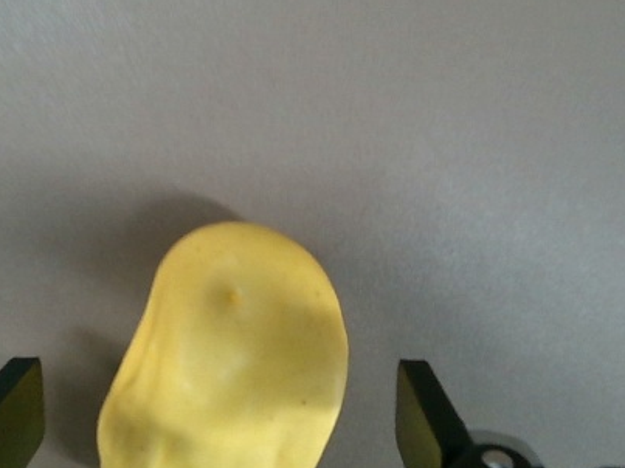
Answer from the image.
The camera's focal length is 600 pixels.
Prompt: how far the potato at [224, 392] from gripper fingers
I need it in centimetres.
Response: 2.5

